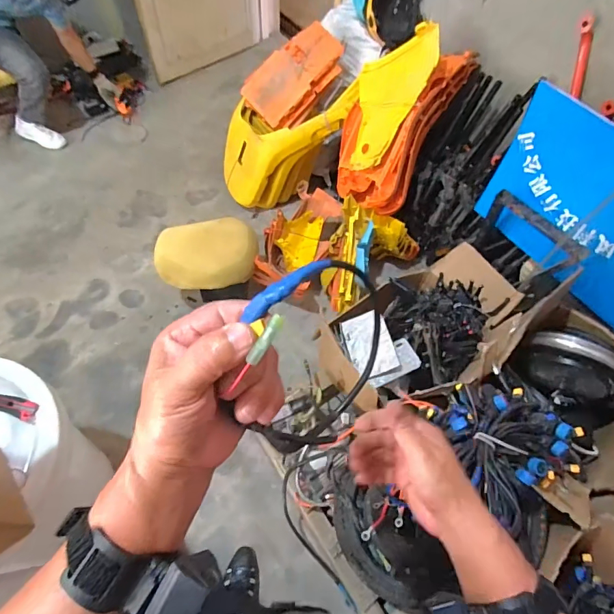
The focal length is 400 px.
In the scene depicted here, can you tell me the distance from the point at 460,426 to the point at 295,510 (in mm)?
643

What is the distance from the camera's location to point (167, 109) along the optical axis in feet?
7.199

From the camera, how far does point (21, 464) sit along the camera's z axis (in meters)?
0.806

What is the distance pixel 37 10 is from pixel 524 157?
1.986m

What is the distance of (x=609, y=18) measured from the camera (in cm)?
113.1

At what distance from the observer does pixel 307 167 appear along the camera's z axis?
173.8cm

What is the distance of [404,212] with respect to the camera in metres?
1.656

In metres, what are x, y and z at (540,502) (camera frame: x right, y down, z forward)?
(0.487, 0.408, 0.841)

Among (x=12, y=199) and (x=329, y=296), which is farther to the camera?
(x=12, y=199)

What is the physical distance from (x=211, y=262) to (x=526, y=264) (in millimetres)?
1088

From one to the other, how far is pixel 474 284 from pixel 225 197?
3.889 ft

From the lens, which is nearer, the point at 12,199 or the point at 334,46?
the point at 334,46

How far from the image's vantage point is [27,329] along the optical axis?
59.38 inches

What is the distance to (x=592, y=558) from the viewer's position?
0.904 metres

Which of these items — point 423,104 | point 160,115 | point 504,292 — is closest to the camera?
point 504,292

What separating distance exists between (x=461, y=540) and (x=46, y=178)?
7.227 ft

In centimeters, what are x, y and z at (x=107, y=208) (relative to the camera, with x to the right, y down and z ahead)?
(-90.1, -44.5, 181.7)

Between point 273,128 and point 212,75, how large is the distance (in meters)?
1.034

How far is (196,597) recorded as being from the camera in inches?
9.36

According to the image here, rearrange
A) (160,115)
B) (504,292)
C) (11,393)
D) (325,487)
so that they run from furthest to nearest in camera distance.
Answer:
(160,115) → (504,292) → (325,487) → (11,393)

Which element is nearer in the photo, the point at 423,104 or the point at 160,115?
the point at 423,104

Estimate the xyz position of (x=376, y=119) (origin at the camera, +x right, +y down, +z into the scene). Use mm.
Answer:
(253, -685, 1472)

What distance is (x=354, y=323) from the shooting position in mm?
1164
